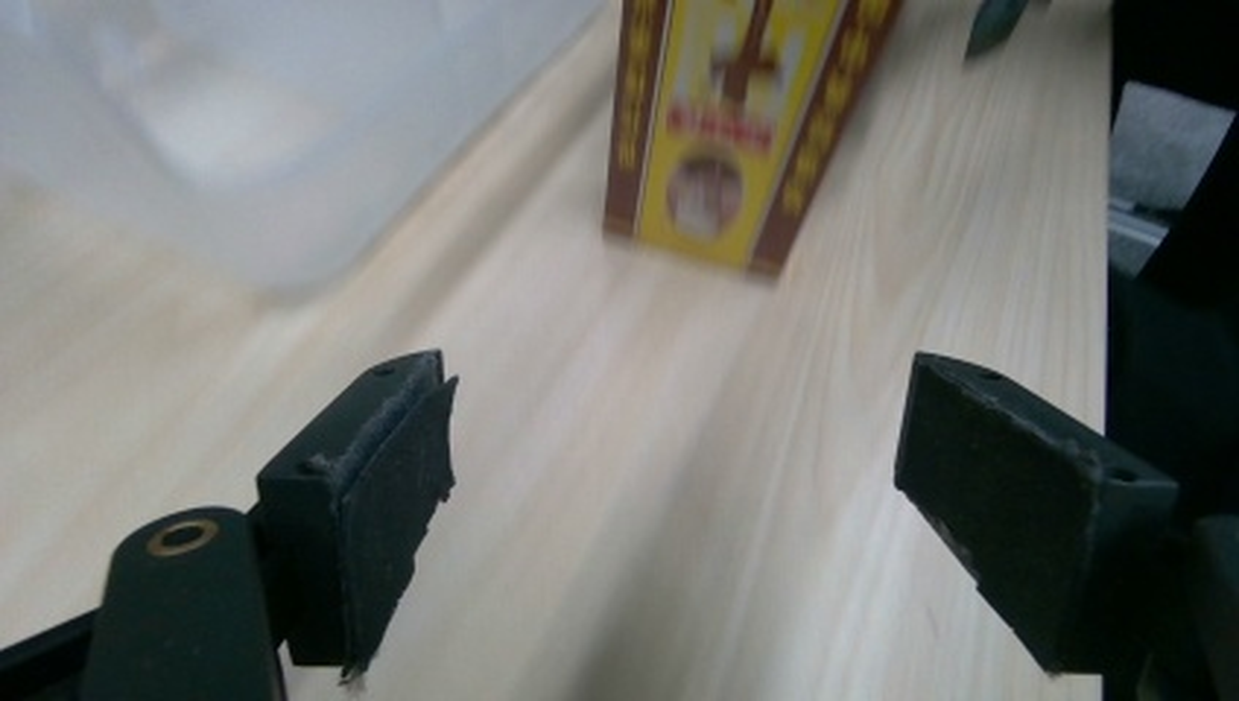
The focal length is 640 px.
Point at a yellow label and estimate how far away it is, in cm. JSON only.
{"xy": [746, 45], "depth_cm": 14.9}
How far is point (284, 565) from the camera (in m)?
0.06
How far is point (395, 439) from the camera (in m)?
0.07
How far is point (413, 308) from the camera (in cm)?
18.7
